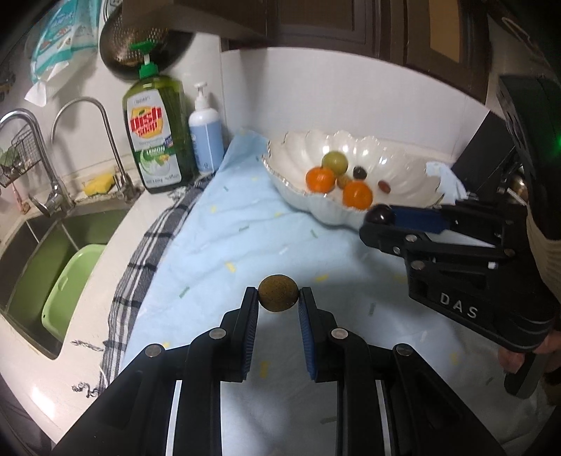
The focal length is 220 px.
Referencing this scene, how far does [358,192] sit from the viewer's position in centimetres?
27.1

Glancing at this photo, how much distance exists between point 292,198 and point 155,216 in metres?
0.22

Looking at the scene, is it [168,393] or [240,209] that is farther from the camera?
[240,209]

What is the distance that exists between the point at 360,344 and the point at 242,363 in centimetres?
4.3

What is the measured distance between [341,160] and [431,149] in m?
0.32

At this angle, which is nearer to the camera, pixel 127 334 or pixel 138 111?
pixel 127 334

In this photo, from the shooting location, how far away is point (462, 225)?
11.3 centimetres

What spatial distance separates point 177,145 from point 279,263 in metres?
0.27

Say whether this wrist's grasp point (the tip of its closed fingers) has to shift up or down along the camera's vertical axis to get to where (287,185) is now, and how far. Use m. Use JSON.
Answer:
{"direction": "up", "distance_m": 0.095}

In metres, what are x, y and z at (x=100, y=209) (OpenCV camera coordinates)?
(-0.415, -0.067, 0.375)

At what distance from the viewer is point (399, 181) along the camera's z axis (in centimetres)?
33.4

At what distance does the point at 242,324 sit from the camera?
0.273ft

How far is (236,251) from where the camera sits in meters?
0.25

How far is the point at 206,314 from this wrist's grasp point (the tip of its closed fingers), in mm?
97

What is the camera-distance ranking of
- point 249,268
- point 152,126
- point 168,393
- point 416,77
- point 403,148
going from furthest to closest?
point 403,148 → point 416,77 → point 152,126 → point 249,268 → point 168,393

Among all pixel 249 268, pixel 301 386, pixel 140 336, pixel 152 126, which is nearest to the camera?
pixel 301 386

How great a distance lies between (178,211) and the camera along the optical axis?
0.981ft

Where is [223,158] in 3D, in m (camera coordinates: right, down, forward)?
(-0.106, -0.157, 0.392)

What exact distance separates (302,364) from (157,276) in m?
0.18

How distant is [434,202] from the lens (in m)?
0.22

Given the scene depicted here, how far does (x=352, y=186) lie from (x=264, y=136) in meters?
0.24

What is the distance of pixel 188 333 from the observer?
17.4 centimetres

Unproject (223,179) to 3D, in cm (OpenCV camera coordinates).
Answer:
(-9.9, -10.8, 37.5)

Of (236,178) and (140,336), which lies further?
(236,178)

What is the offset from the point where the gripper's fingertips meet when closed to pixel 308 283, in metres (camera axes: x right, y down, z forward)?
(0.032, 0.012, 0.088)

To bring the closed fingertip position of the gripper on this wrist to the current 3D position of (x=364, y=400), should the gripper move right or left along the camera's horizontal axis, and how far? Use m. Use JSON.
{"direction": "right", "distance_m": 0.024}

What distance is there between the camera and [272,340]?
17.4cm
